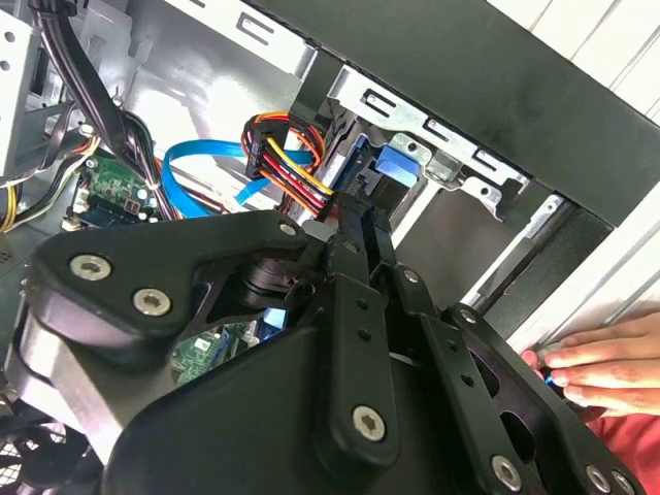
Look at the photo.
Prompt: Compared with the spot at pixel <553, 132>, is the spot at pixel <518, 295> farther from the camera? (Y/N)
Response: Y

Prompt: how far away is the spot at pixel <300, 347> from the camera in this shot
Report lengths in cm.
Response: About 8.0 centimetres

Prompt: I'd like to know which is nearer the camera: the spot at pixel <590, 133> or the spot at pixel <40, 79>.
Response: The spot at pixel <590, 133>

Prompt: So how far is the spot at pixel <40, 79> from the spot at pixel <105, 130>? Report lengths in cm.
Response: About 14.2 centimetres

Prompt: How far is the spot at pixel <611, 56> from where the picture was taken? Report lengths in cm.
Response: About 29.2 centimetres

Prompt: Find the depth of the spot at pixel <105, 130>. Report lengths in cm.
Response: About 19.8 centimetres

